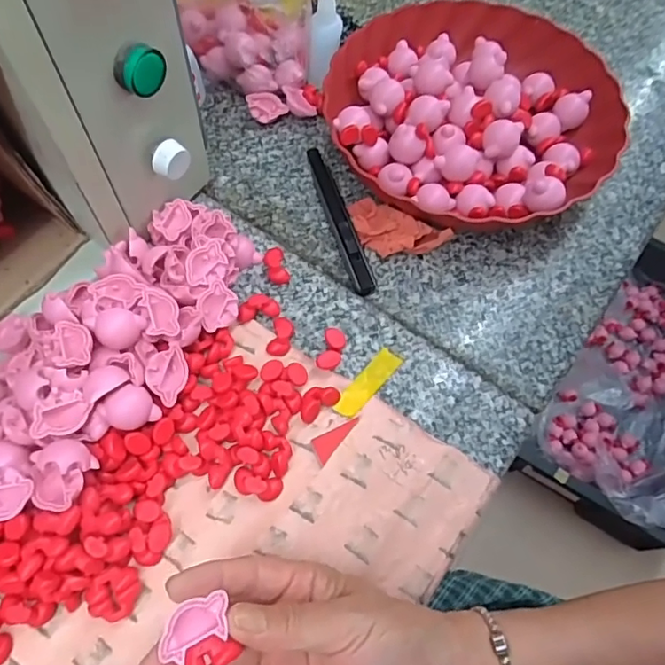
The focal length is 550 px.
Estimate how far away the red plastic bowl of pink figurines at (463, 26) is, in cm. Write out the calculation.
Opposite edges: (322, 114), (628, 114)
True span parallel to the image plane ≈ 26.5 cm
Span in the image = 628 - 322 = 306 px
Distance = focal length * true span / span in the image = 550 * 26.5 / 306 = 47.6 cm
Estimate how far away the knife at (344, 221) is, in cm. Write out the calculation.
Opposite edges: (312, 148), (367, 295)
True span parallel to the image plane ≈ 13.0 cm
Span in the image = sqrt((367 - 312)^2 + (295 - 148)^2) = 157 px
Distance = focal length * true span / span in the image = 550 * 13.0 / 157 = 45.5 cm
